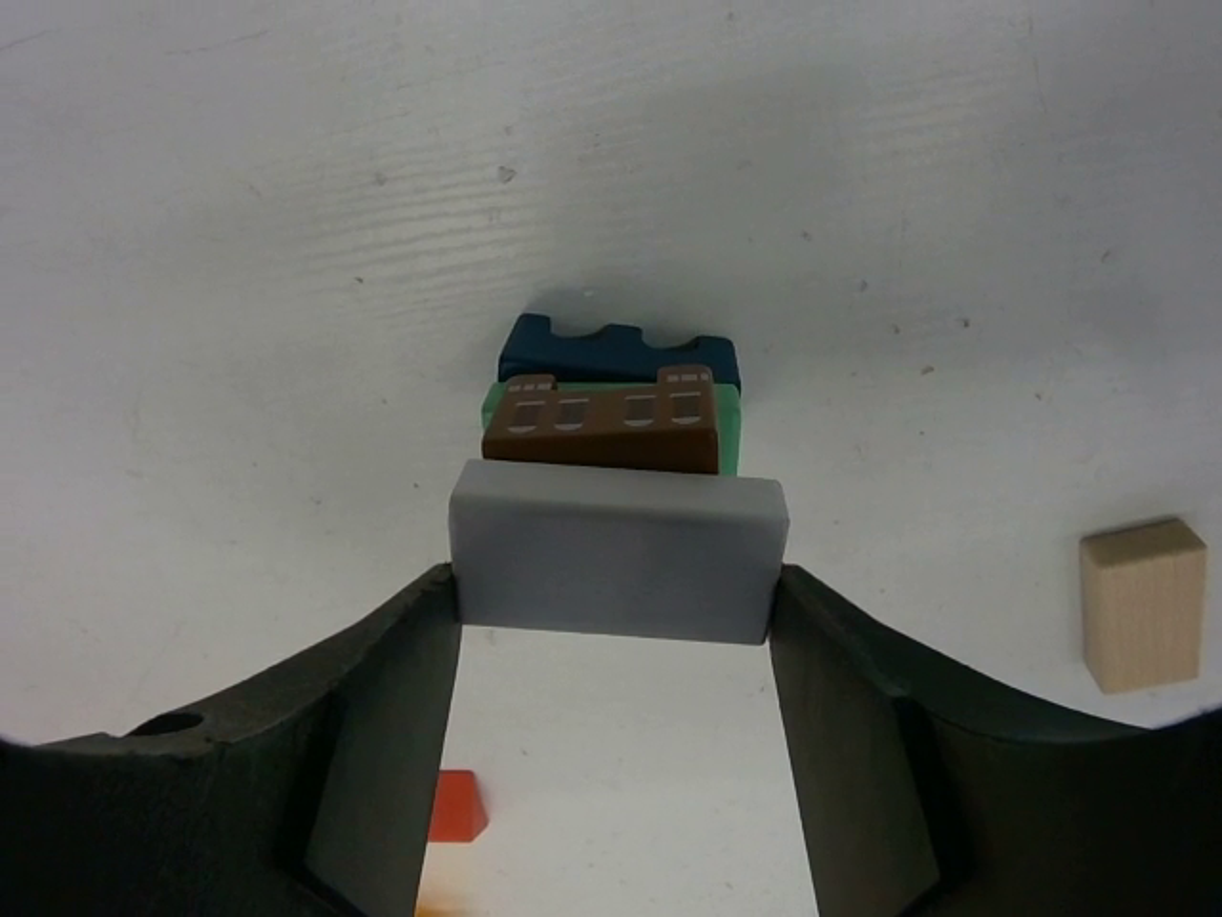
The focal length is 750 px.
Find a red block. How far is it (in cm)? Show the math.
Pixel: (461, 816)
Edge pixels: (458, 770), (458, 841)
Size in pixels = 841 - 770 = 71 px
True size ≈ 2.9 cm
Depth = focal length * true size / size in pixels = 750 * 2.9 / 71 = 30.6 cm
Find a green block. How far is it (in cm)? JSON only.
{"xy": [732, 396], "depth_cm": 17.5}
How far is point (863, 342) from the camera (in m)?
0.205
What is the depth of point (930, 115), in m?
0.173
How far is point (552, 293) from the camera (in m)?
0.199
